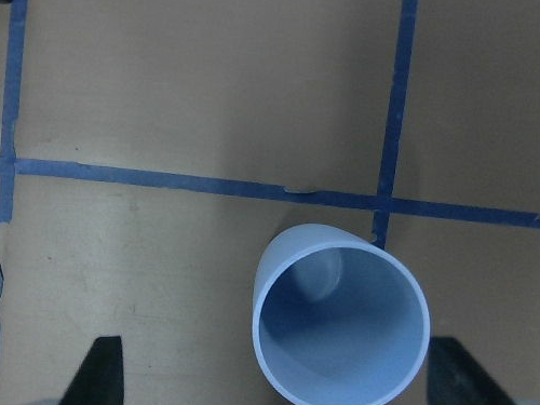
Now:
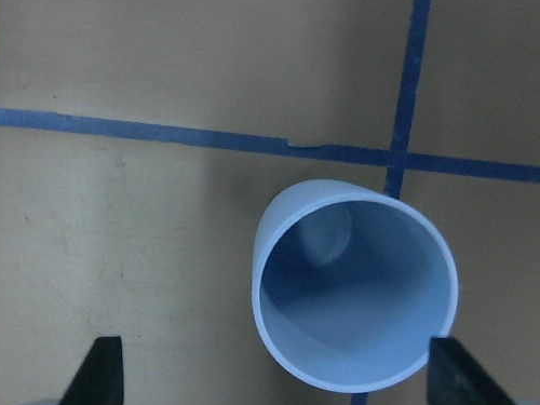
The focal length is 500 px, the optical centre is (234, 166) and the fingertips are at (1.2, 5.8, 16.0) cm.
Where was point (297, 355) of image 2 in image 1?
[293, 383]
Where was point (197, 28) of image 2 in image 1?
[203, 88]
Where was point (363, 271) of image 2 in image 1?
[351, 309]
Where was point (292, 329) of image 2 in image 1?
[288, 360]
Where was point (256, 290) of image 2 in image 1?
[256, 323]
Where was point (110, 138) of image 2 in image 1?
[125, 185]
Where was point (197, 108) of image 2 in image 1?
[203, 158]
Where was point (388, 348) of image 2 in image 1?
[372, 376]
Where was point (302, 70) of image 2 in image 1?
[297, 125]
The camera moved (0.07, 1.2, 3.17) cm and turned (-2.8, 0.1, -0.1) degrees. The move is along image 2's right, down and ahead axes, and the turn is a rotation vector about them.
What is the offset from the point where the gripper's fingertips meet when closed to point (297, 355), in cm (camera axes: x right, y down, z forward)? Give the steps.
Same point in image 1: (293, 383)
Lens distortion: small
With the camera's turn undone = (293, 383) rotated by (2.8, -0.1, 0.1) degrees = (291, 355)
Parallax in x = 291 - 297 = -6 px, too small to triangulate
Depth by eye ≈ 19.0 cm
Right of the camera = (x - centre x) * depth / focal length = (297 - 234) * 19.0 / 500 = 2.4 cm
Down from the camera = (y - centre y) * depth / focal length = (355 - 166) * 19.0 / 500 = 7.2 cm
From the fingertips = (right, down, depth) - fingertips = (2.4, 7.2, 19.0) - (1.2, 5.8, 16.0) = (1.2, 1.4, 3.0) cm
Between the fingers? no
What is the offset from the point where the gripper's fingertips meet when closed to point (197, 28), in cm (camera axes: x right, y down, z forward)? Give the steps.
Same point in image 1: (203, 88)
Lens distortion: small
With the camera's turn undone = (203, 88) rotated by (2.8, -0.1, 0.1) degrees = (202, 63)
Parallax in y = 63 - 28 = 35 px
Pixels from centre = 63 - 166 = -103 px
Depth = (focal length * move down - pixels from centre * move ahead) / parallax = (500 * 1.2 - (-103) * 3.17) / 35 = (600 - (-326.51)) / 35 = 926.51 / 35 = 26.5 cm
Right of the camera = (x - centre x) * depth / focal length = (197 - 234) * 26.5 / 500 = -2.0 cm
Down from the camera = (y - centre y) * depth / focal length = (28 - 166) * 26.5 / 500 = -7.3 cm
From the fingertips = (right, down, depth) - fingertips = (-2.0, -7.3, 26.5) - (1.2, 5.8, 16.0) = (-3.2, -13.1, 10.5) cm
Between the fingers? no
